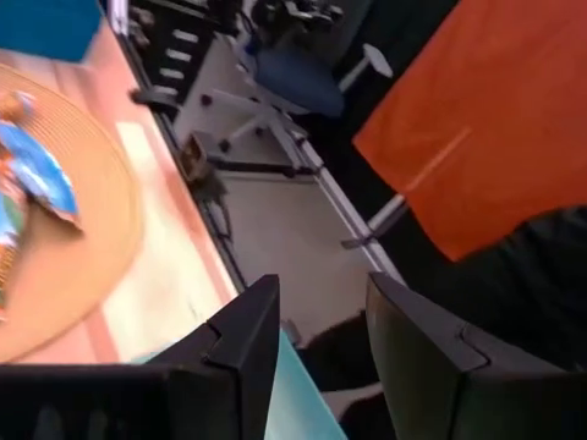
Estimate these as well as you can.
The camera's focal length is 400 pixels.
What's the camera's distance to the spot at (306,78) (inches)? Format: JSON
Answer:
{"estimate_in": 77.2}
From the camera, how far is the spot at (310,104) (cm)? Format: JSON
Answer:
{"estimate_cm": 196.0}
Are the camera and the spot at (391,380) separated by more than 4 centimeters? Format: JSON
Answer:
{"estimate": true}
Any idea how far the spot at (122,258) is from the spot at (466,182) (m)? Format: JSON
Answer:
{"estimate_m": 1.678}
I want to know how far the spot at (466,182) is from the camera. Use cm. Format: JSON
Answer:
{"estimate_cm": 174.6}
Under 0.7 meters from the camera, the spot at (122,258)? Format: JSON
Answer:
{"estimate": true}
